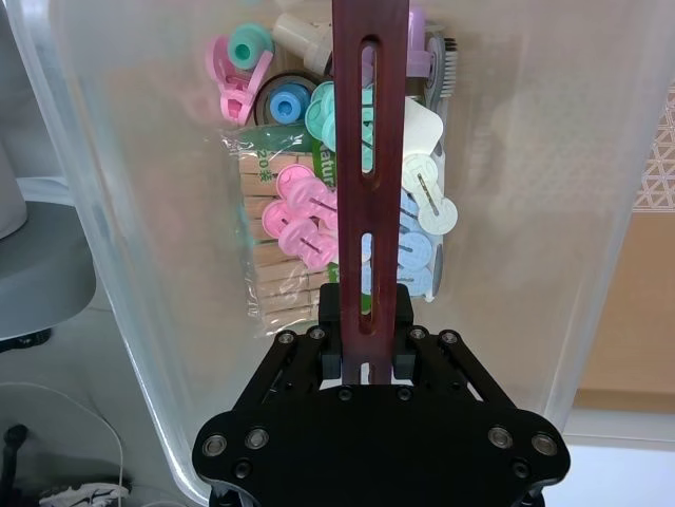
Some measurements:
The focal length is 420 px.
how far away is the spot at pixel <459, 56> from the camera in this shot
Around 258 millimeters.
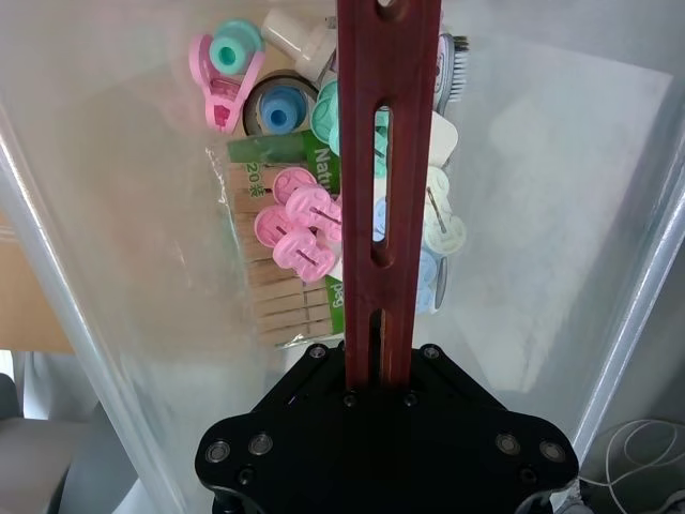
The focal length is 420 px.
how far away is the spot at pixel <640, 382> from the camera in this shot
Around 1304 millimeters.
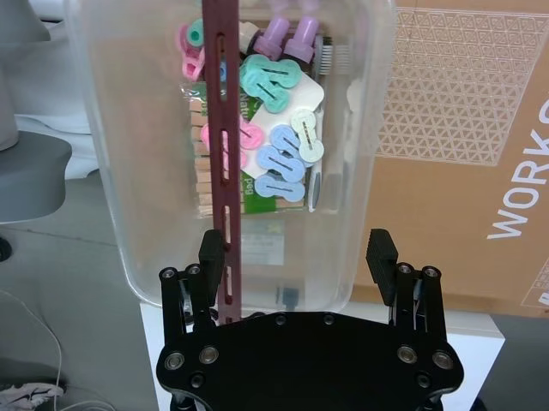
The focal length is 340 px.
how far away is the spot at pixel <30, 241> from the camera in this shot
Around 1135 millimeters.
